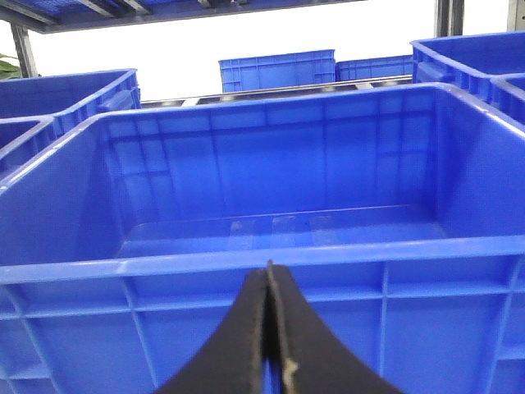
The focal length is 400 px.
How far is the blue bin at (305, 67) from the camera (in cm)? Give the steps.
Real size ≈ 40.4 cm
Edges: (221, 76), (335, 65)
Size in the image = √((335 - 221)² + (76 - 65)²) = 115 px
Distance = focal length · real size / size in the image = 400 · 40.4 / 115 = 140.5 cm
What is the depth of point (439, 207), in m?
0.48
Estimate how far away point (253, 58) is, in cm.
141.8
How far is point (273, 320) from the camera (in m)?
0.09
